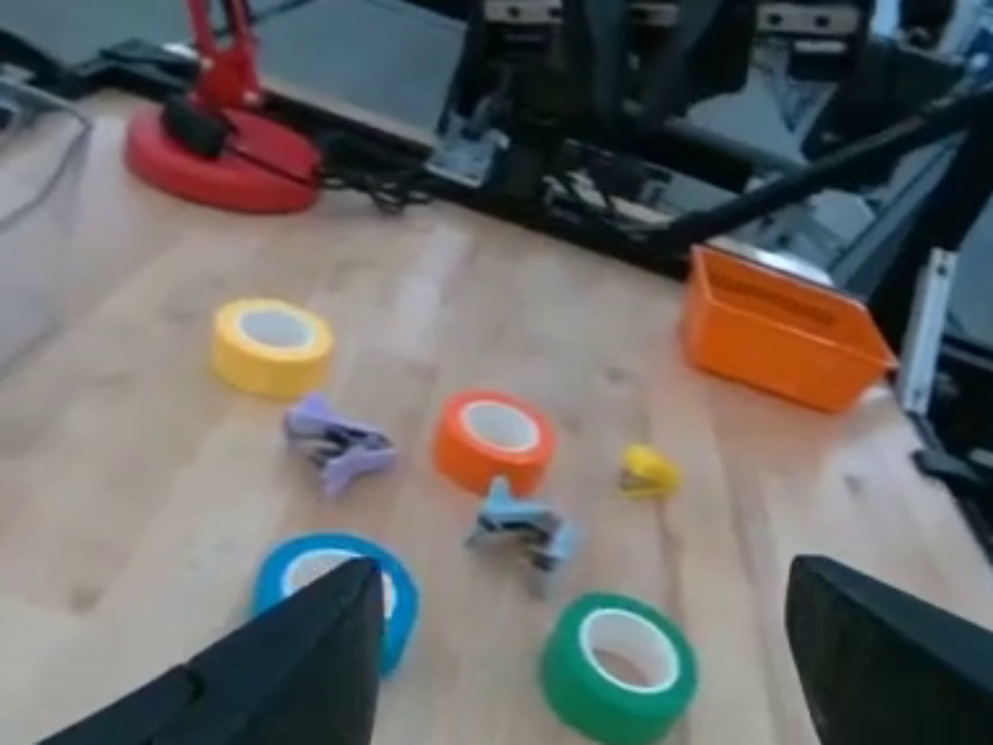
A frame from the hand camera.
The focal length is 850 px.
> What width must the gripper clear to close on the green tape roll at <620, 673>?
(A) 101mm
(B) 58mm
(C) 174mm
B
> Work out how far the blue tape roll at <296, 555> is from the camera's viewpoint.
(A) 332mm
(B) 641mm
A
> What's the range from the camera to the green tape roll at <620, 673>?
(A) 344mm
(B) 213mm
A
